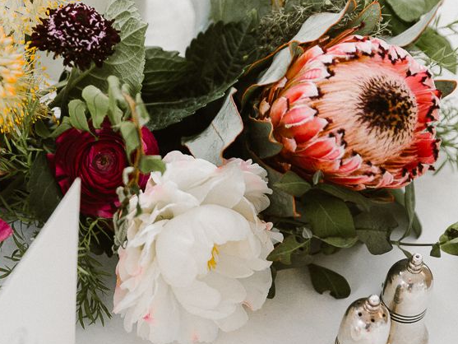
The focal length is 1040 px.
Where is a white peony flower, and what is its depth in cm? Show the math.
Location: (195, 252)
Endpoints: (159, 342), (233, 160)
Size in pixels = √((233 - 159)² + (342 - 160)²) = 196 px
Real size ≈ 12.6 cm
Depth = focal length × real size / size in pixels = 1040 × 12.6 / 196 = 66.9 cm
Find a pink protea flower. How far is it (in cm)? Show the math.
Location: (355, 114)
Endpoints: (260, 103), (434, 124)
Size in pixels = √((434 - 260)² + (124 - 103)²) = 175 px
Real size ≈ 11.7 cm
Depth = focal length × real size / size in pixels = 1040 × 11.7 / 175 = 69.5 cm
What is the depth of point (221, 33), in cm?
76.1
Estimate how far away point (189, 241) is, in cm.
64.4
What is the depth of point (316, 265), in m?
0.771
